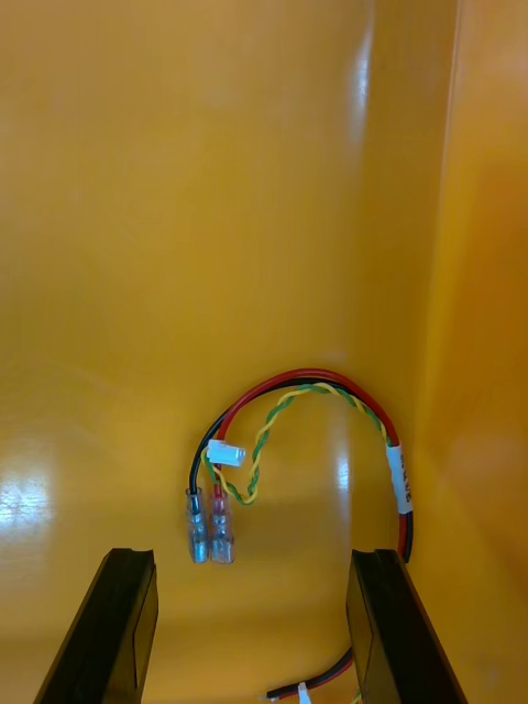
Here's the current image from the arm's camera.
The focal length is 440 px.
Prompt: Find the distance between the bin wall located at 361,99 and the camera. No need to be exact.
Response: 9 cm.

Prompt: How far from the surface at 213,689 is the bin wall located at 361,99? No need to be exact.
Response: 19 cm.

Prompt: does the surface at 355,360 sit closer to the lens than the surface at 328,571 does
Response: Yes.

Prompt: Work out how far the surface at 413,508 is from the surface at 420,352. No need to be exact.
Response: 5 cm.

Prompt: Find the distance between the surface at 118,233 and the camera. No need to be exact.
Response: 10 cm.

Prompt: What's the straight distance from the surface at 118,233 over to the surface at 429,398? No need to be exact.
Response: 9 cm.

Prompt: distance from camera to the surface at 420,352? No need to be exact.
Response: 12 cm.

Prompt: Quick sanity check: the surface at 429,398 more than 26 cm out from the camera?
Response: No.

